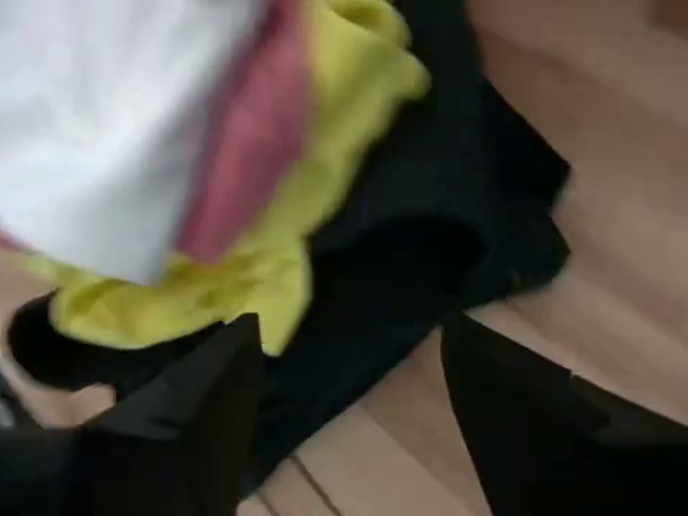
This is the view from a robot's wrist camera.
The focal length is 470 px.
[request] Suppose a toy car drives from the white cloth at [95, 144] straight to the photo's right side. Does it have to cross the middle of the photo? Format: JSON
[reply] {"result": "yes"}
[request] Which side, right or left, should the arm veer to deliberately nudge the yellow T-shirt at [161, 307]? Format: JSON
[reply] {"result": "left"}
